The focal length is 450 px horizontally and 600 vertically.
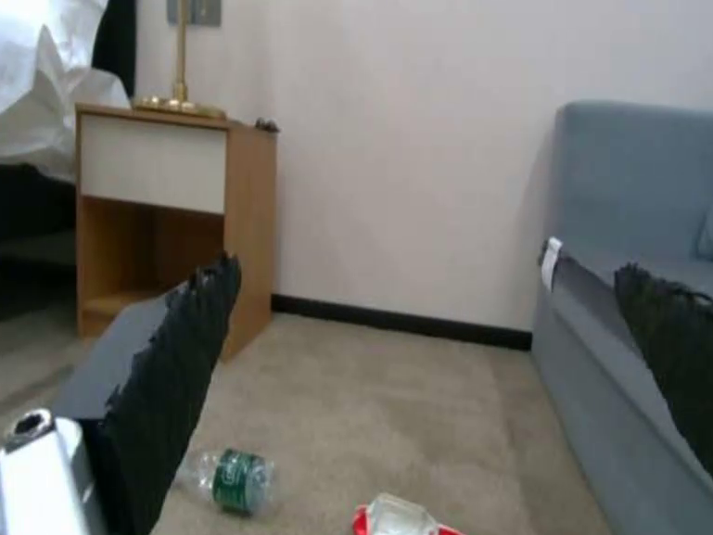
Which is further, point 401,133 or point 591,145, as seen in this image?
point 401,133

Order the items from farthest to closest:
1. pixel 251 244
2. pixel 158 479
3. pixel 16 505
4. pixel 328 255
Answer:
pixel 328 255 → pixel 251 244 → pixel 158 479 → pixel 16 505

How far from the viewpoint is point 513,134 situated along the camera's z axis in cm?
135.1

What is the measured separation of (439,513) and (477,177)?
865 mm

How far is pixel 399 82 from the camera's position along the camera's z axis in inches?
54.94

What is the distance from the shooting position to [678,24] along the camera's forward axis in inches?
48.63

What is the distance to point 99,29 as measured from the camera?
1.414 meters

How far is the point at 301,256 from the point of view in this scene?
149.7 centimetres

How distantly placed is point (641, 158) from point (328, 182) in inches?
35.41

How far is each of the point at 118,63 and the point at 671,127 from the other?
162.2 cm

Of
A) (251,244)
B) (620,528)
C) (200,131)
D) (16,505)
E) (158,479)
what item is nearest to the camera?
(16,505)

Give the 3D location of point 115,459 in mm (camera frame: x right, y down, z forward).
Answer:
(-38, 23, 74)

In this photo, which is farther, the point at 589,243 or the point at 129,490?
the point at 589,243

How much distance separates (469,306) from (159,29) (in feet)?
3.936

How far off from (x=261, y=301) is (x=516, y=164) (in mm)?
834

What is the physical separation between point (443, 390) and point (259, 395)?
0.447 metres

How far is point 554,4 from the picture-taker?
1.293 m

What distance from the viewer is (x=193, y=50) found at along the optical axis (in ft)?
4.887

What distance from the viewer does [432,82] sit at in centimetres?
137.8

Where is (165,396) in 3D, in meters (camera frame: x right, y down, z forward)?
(-0.036, 0.018, 0.087)

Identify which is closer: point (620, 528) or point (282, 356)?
point (620, 528)

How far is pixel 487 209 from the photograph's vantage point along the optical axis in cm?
138.7

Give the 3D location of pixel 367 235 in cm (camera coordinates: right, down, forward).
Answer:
(4.0, -7.6, 145.7)
